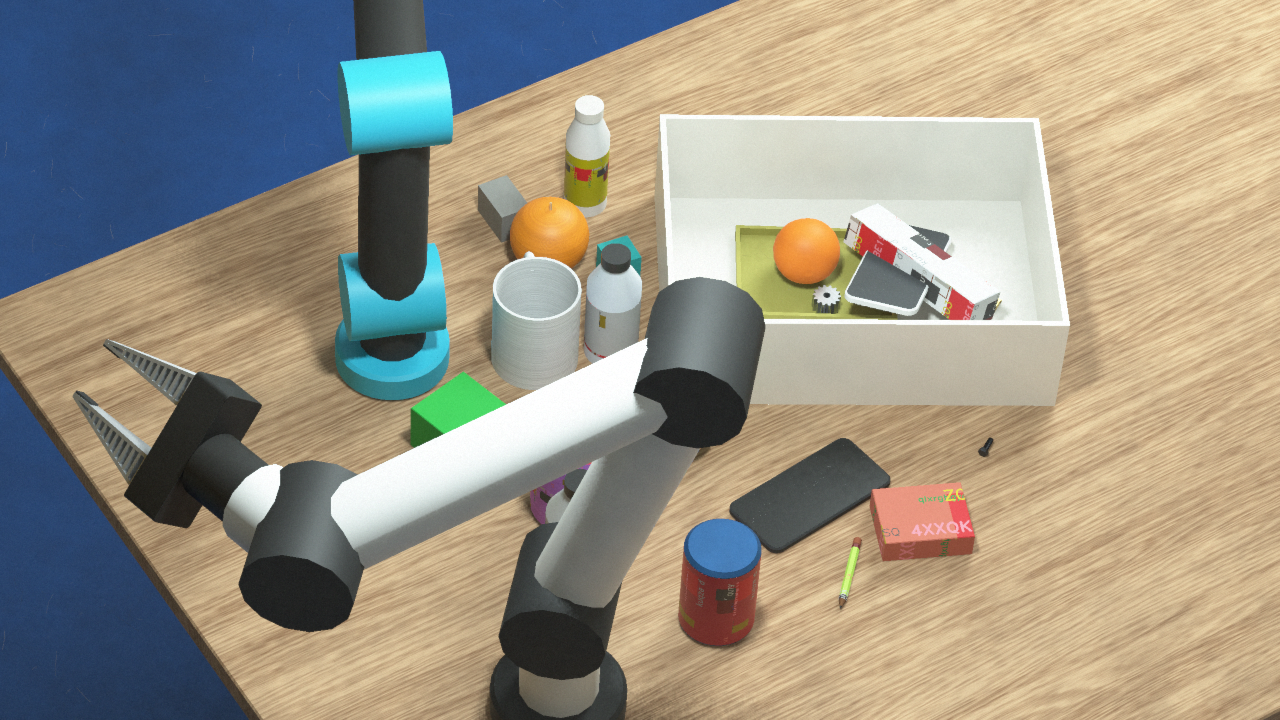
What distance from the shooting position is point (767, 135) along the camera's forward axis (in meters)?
3.99

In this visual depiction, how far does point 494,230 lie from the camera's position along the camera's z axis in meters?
4.00

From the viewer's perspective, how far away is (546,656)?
135.44 inches

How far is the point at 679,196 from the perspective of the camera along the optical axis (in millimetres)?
4049

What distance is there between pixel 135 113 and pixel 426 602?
160.4cm

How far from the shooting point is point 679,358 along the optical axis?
10.297 ft

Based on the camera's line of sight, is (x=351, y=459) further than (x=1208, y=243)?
No

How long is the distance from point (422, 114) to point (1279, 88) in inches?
44.83

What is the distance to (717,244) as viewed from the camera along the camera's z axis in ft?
13.14

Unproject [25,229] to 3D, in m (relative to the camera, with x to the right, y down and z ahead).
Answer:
(-0.800, -0.170, 4.930)

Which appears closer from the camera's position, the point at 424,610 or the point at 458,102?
the point at 424,610

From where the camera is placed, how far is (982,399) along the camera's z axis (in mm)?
3863

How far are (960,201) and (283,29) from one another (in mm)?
1447

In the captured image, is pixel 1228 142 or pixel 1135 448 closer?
pixel 1135 448

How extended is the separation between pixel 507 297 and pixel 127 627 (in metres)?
0.87

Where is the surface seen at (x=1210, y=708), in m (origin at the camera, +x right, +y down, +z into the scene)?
(0.545, 0.333, 3.616)

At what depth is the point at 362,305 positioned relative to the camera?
3.75m
